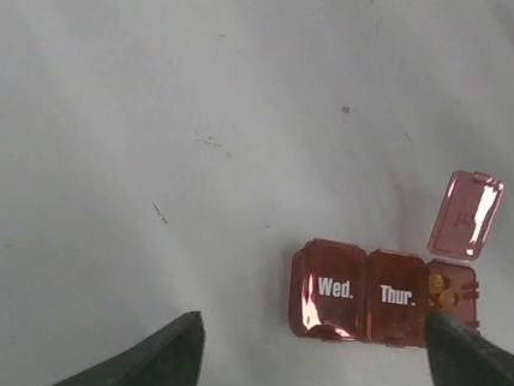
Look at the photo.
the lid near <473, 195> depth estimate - 20 cm.
